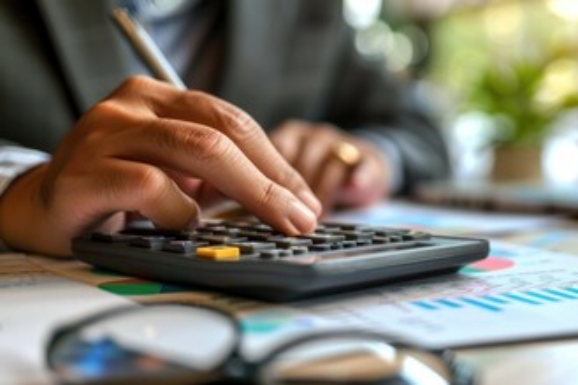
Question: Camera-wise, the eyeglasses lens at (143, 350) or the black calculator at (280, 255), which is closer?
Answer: eyeglasses lens

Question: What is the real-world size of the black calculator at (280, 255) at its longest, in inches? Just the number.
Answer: 6.3

